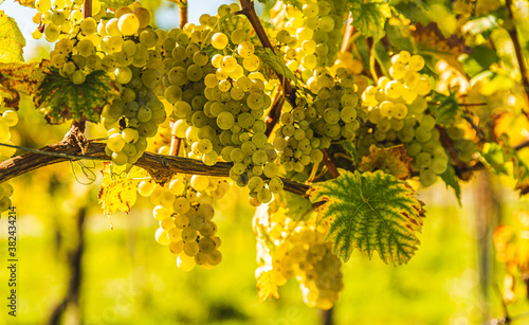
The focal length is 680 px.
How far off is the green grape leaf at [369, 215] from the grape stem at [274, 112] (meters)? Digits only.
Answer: 0.121
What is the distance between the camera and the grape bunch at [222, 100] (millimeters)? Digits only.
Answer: 520
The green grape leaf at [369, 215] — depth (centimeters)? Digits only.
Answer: 58.9
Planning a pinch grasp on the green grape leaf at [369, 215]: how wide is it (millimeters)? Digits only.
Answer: 102
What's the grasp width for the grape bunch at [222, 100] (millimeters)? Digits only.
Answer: 75
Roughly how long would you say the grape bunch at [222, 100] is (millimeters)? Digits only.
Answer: 146
